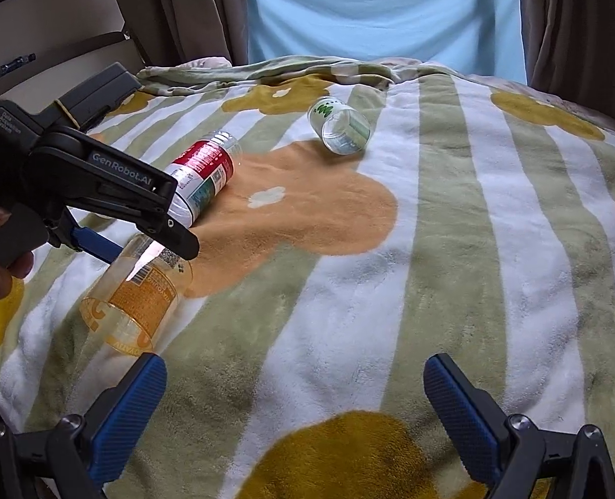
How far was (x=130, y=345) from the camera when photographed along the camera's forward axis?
17.6 centimetres

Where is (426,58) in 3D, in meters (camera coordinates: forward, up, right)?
(0.909, 0.709, 0.444)

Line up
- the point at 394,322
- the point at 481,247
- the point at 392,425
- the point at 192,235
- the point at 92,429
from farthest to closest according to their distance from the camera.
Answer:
the point at 481,247 → the point at 192,235 → the point at 394,322 → the point at 392,425 → the point at 92,429

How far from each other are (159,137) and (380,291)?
1.783ft

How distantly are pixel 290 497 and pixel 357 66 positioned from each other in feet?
2.42

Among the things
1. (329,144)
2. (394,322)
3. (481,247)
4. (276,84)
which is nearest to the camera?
(394,322)

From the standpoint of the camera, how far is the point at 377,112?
47.3cm

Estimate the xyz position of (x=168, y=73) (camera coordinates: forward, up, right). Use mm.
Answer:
(771, 559, -421)

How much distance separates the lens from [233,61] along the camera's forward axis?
3.411 feet

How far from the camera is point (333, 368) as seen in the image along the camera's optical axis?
0.518 feet

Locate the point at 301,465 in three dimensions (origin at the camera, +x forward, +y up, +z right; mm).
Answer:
(122, -104, -2)

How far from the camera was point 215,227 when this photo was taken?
282 mm

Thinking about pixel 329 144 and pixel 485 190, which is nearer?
pixel 485 190

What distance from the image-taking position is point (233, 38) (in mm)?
963

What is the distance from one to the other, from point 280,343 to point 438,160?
0.30 metres

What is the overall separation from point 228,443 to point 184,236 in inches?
5.09

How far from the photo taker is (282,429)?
13.8cm

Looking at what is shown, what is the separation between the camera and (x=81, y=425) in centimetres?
5.8

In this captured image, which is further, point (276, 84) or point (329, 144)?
point (276, 84)

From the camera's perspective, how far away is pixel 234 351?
173mm

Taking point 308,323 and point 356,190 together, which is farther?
point 356,190

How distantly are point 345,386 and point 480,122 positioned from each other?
0.43 m

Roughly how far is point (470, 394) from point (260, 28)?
4.479 ft
